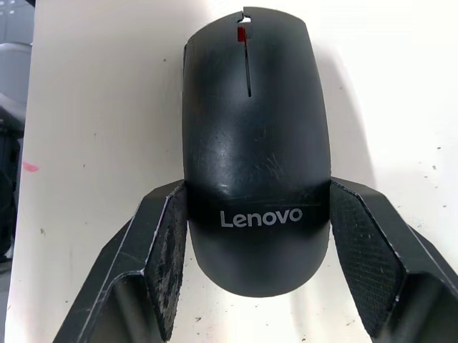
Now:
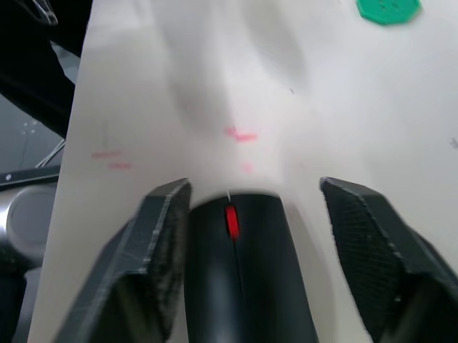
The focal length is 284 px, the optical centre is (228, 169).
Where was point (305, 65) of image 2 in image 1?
out of view
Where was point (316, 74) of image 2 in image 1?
out of view
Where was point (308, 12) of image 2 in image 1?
out of view
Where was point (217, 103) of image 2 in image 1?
out of view
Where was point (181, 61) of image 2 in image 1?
out of view
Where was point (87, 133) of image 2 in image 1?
out of view
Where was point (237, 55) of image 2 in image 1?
out of view
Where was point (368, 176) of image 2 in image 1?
out of view
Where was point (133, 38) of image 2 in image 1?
out of view
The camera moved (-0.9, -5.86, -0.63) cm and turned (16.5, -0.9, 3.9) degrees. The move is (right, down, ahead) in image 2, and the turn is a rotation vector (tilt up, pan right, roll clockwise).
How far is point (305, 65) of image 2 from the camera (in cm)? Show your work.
In image 1: out of view, so can't triangulate
Estimated depth ≈ 20.6 cm
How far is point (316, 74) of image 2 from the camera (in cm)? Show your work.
In image 1: out of view, so can't triangulate
Estimated depth ≈ 20.2 cm
